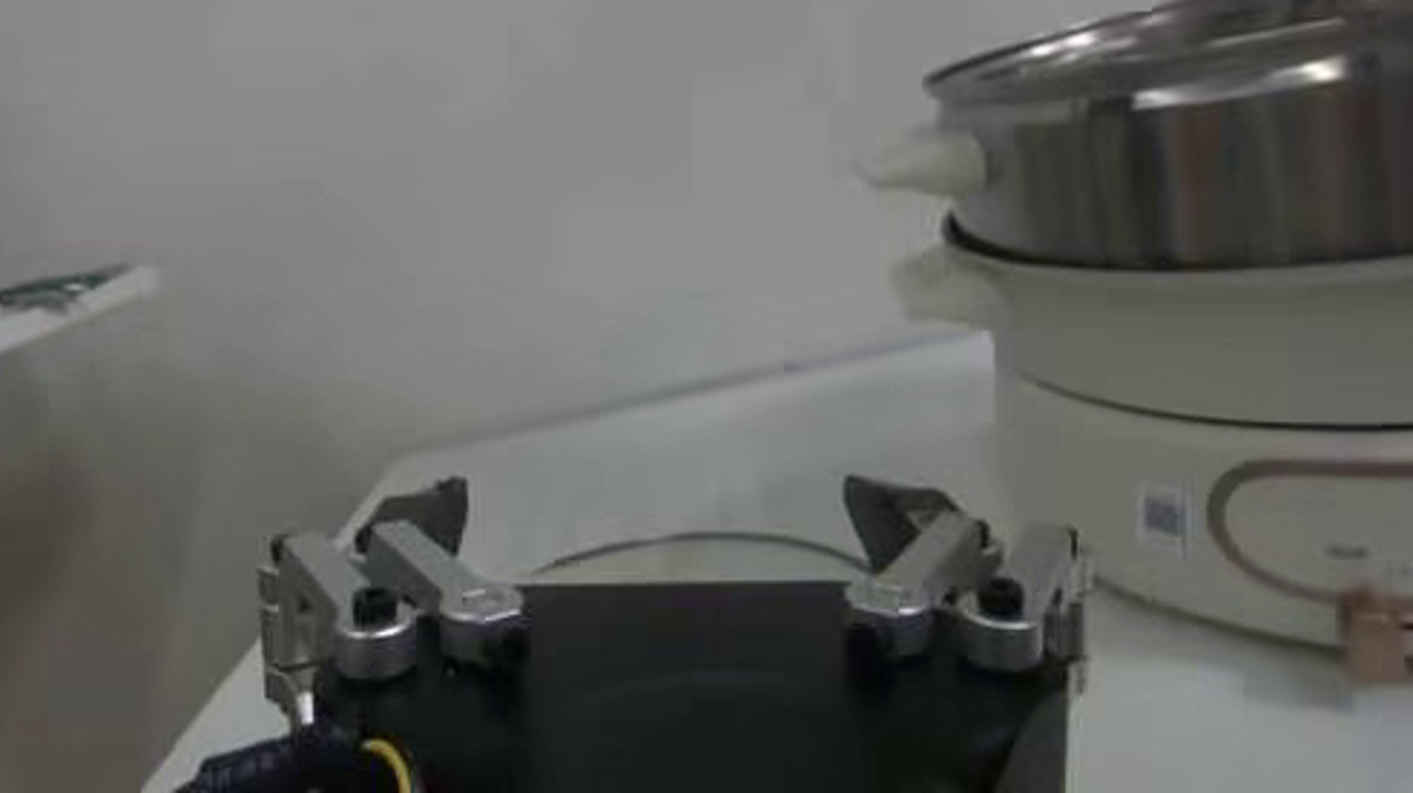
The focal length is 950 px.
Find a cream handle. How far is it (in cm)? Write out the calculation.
Pixel: (934, 162)
Endpoints: (878, 154), (986, 169)
Span in the image = √((986 − 878)² + (169 − 154)²) = 109 px
True span ≈ 4.5 cm
Distance from the camera = focal length × true span / span in the image = 950 × 4.5 / 109 = 39.2 cm
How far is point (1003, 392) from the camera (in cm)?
43.2
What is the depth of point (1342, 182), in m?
0.28
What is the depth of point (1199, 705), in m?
0.32
